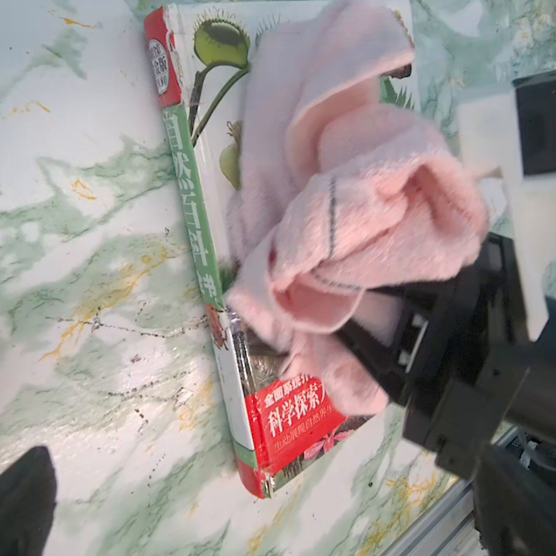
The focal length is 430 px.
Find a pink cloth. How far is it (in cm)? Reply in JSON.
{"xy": [358, 206], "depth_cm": 17.1}
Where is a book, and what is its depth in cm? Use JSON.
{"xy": [285, 420], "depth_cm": 25.2}
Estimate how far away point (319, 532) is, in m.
0.31
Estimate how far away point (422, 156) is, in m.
0.16
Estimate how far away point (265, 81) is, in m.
0.22
